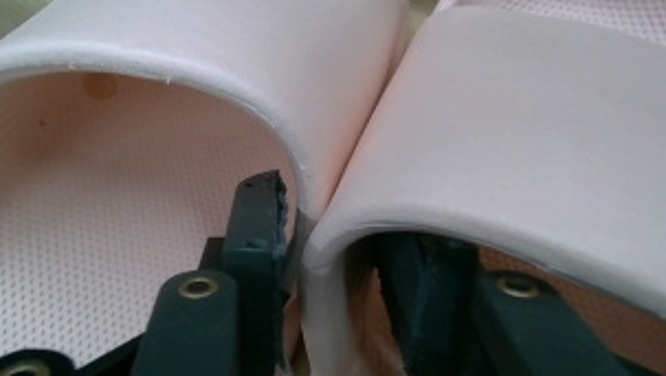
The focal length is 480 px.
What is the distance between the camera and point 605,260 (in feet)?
0.223

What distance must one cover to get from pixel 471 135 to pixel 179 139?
4.45 inches

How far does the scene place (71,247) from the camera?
0.133 meters

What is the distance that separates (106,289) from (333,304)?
0.080 m

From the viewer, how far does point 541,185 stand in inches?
2.91

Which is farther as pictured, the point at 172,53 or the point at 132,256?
the point at 132,256

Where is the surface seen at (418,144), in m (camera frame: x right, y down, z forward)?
(0.014, -0.007, 0.082)

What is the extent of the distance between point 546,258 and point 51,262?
123 millimetres

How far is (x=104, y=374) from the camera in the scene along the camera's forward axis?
62 millimetres

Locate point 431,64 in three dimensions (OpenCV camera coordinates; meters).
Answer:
(0.021, -0.027, 0.107)

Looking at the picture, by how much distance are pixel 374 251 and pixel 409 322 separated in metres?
0.020

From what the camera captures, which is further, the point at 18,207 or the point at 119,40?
the point at 18,207

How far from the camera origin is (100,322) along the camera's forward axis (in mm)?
126

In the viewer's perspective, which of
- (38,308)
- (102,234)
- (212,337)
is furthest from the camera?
(102,234)

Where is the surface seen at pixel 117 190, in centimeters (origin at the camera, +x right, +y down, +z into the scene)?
(-7.3, 0.1, 15.6)

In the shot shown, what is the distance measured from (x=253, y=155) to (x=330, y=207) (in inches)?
3.42

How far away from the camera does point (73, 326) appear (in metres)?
0.121

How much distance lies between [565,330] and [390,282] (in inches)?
1.26

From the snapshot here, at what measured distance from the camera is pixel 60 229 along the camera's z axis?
13.4 centimetres

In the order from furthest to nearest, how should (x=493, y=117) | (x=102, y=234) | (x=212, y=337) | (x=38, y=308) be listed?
(x=102, y=234), (x=38, y=308), (x=493, y=117), (x=212, y=337)

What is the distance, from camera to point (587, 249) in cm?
6.8

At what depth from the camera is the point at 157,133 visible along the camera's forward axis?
16.2cm

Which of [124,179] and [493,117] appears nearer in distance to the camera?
[493,117]
